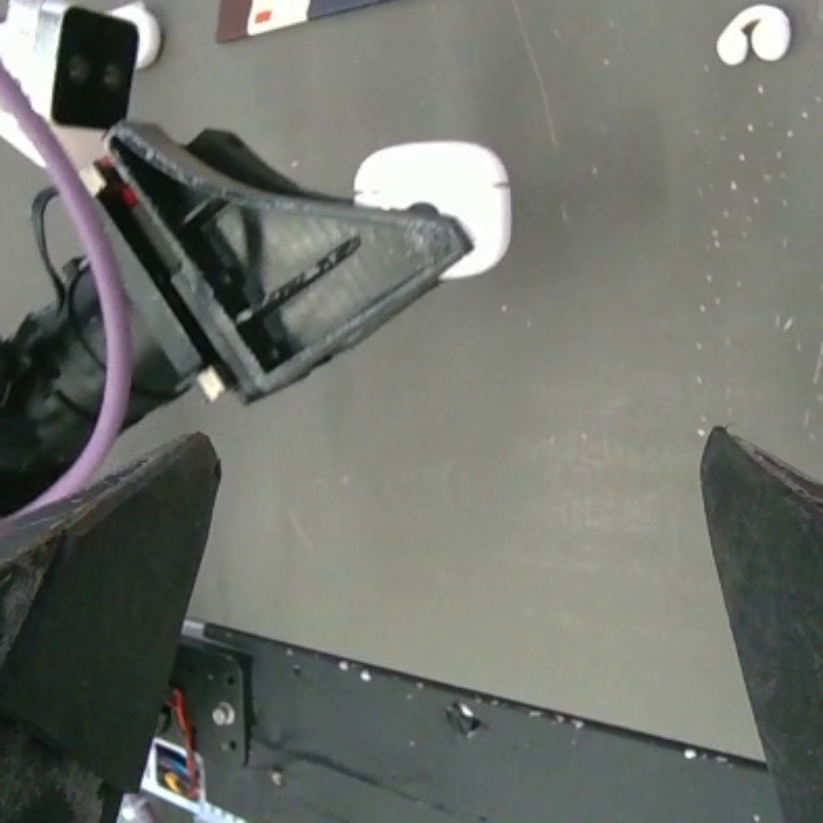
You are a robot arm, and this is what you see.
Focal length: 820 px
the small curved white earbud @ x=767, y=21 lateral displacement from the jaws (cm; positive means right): 11.6
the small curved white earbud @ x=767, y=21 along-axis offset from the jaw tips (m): 0.214
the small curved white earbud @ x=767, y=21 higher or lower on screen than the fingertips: higher
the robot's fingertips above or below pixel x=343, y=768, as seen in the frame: above
